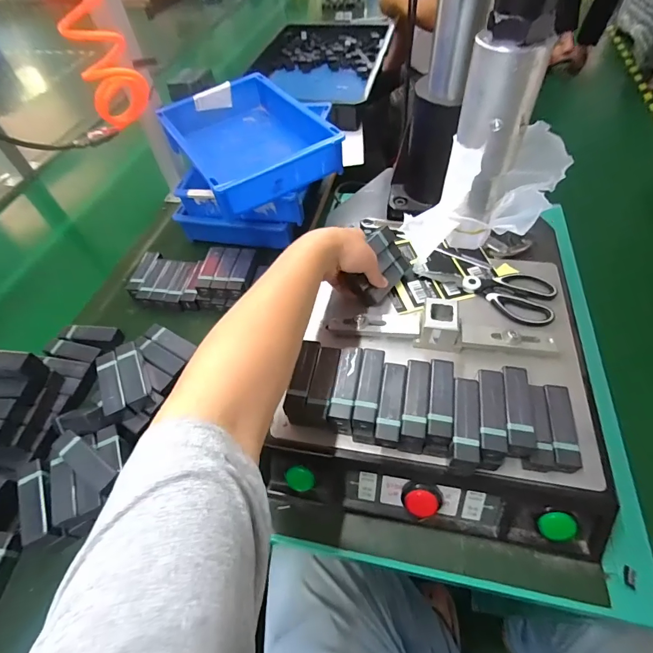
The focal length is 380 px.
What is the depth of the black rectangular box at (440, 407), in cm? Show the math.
Edge pixels: (444, 360), (438, 455)
Physical size: about 10.5 cm
Size in the image = sqrt((444 - 438)^2 + (455 - 360)^2) = 95 px
Depth = focal length * physical size / size in the image = 380 * 10.5 / 95 = 42.0 cm
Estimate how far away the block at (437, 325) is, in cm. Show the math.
Edge pixels: (437, 299), (437, 350)
Physical size: about 6.6 cm
Size in the image = 350 - 299 = 51 px
Depth = focal length * physical size / size in the image = 380 * 6.6 / 51 = 49.2 cm
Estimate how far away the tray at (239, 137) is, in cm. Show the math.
Edge pixels: (209, 191), (342, 132)
Physical size: about 24.2 cm
Size in the image = sqrt((342 - 209)^2 + (191 - 132)^2) = 145 px
Depth = focal length * physical size / size in the image = 380 * 24.2 / 145 = 63.4 cm
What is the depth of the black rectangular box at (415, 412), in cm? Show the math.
Edge pixels: (418, 360), (411, 452)
Physical size: about 10.2 cm
Size in the image = sqrt((418 - 411)^2 + (452 - 360)^2) = 92 px
Depth = focal length * physical size / size in the image = 380 * 10.2 / 92 = 42.1 cm
